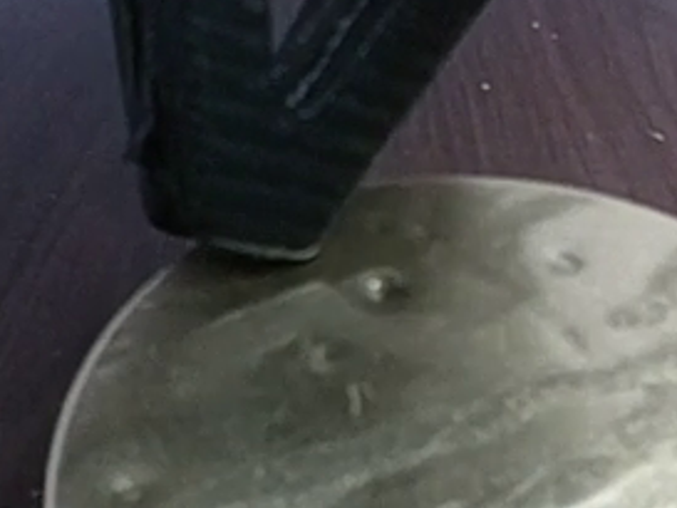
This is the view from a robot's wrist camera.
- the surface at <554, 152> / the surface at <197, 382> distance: 0.18m.
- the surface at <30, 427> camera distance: 0.15m.
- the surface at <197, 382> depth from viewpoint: 0.08m.
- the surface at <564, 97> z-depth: 0.26m.
